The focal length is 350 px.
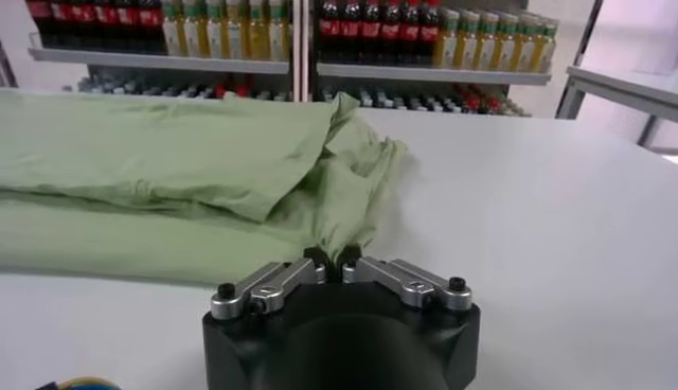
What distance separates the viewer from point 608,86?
982 mm

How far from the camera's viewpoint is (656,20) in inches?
68.63

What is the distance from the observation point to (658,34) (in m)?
1.769

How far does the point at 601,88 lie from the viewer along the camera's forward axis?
3.329ft

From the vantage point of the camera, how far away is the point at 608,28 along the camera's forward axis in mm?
1788

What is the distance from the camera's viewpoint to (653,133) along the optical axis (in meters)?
1.950

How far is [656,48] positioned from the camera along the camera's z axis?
1.800 m
